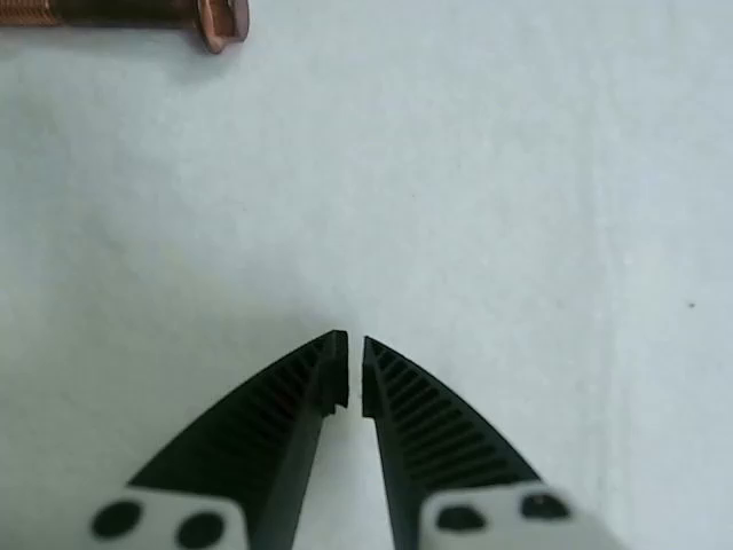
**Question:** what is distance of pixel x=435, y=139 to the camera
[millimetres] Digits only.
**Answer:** 161

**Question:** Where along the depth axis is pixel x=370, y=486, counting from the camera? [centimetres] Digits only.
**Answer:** 15.4

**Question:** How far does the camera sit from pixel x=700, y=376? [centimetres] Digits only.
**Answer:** 16.4

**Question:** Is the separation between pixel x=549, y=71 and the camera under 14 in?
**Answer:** Yes.

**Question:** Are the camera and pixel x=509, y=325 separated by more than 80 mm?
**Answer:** Yes.

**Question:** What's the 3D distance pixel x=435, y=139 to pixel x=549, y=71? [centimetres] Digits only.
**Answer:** 4.3

